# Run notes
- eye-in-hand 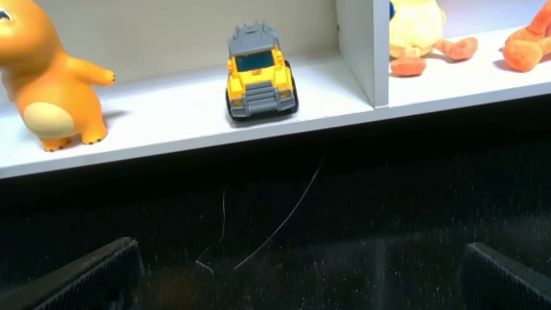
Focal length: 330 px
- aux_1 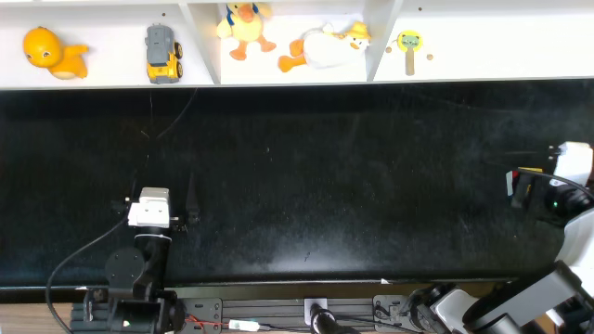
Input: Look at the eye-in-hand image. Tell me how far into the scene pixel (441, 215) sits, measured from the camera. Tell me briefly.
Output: It's 30.1 cm away.
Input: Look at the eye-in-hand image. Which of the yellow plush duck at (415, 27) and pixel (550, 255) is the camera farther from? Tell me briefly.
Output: The yellow plush duck at (415, 27) is the farther one.
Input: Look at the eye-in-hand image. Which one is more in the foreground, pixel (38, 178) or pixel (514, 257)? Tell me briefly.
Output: Pixel (514, 257) is closer to the camera.
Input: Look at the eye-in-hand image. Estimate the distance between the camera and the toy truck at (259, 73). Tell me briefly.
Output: Depth: 28.8 cm.
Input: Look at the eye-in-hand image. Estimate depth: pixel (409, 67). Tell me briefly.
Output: Close to 32.6 cm.
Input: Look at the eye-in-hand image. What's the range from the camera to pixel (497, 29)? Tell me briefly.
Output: 41.9 cm.
